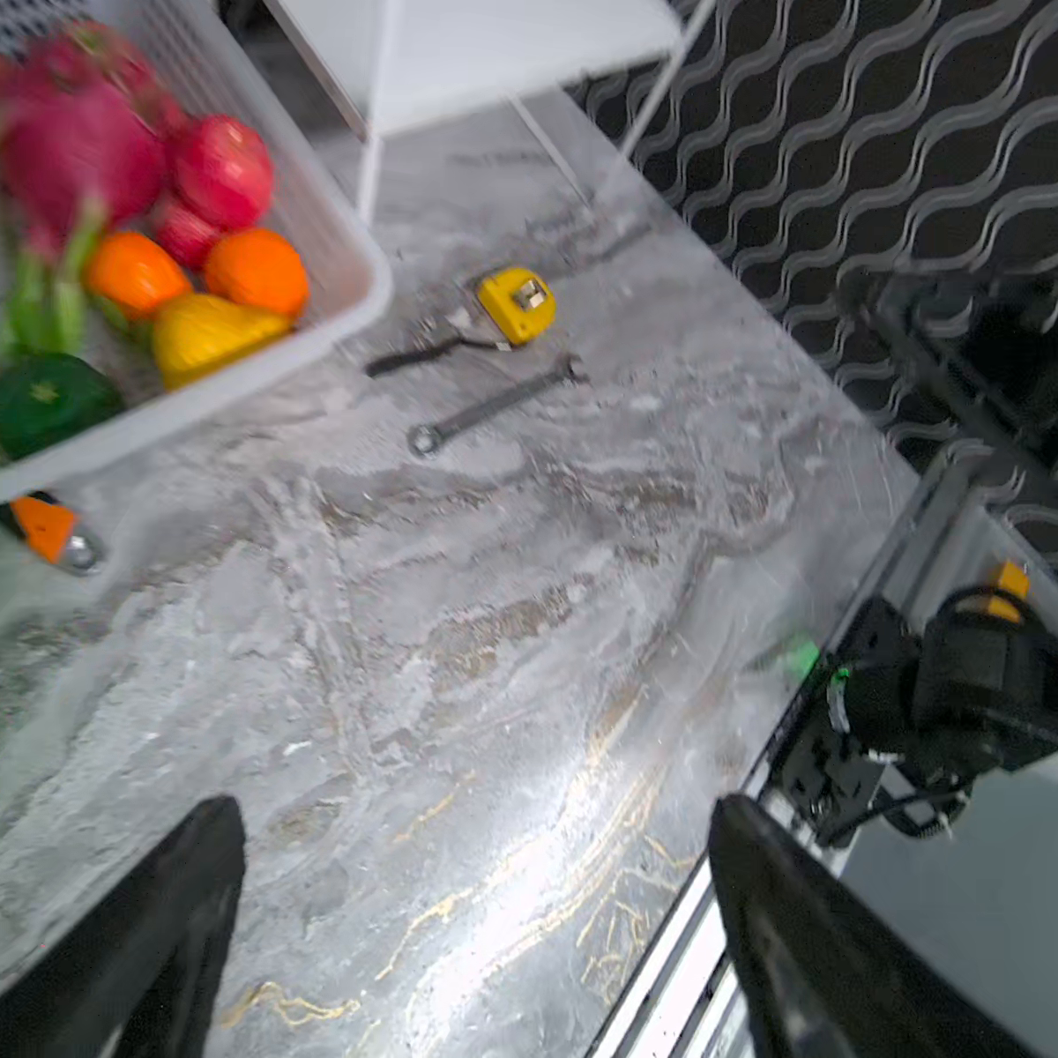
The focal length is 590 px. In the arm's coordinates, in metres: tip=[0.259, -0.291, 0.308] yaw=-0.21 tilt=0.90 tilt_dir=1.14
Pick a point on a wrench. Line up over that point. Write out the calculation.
Wrench: at (428, 435)
Where the gripper would land: (345, 784)
Gap right in the image: about 0.043 m
Gap up in the image: about 0.228 m
Image right, in the arm's axes = (cos(yaw), sin(yaw)) = (cos(-0.21), sin(-0.21)) = (0.978, -0.208)
Image up, in the arm's axes = (-sin(yaw), cos(yaw)) = (0.208, 0.978)
Move = gap right * image right + gap up * image up = 0.043 * (0.978, -0.208) + 0.228 * (0.208, 0.978) = (0.089, 0.214) m
Target = tip + move = (0.259, -0.291) + (0.089, 0.214) = (0.348, -0.077) m
Distance to move = sqrt(0.089^2 + 0.214^2) = 0.232 m
Lined up before moving (within 0.02 m)? 0.232 >= 0.02, so no
